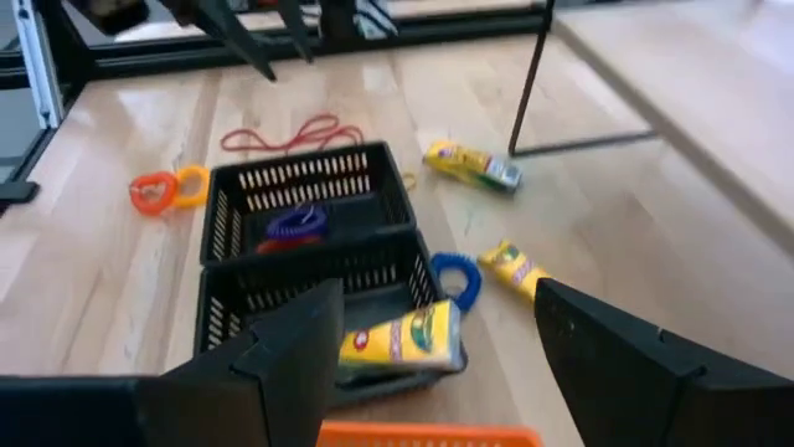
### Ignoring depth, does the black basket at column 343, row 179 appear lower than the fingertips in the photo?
Nope

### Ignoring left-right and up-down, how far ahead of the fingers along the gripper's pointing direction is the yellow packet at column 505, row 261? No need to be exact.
Approximately 18 centimeters

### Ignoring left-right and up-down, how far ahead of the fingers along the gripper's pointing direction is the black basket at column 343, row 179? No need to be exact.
Approximately 28 centimeters

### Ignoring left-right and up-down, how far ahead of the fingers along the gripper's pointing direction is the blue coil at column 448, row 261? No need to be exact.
Approximately 21 centimeters

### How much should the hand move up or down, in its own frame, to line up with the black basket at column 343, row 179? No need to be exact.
Down: 4 centimeters

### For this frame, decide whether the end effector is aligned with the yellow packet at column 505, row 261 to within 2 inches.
Nope

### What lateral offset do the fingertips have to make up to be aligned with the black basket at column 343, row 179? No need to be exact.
Left: 6 centimeters

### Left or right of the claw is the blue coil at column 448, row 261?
Right

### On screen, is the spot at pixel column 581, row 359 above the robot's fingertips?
Nope

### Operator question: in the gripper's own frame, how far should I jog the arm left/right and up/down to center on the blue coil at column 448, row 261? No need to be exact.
Right: 3 centimeters; down: 9 centimeters

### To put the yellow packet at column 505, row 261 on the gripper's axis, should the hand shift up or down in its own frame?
Down

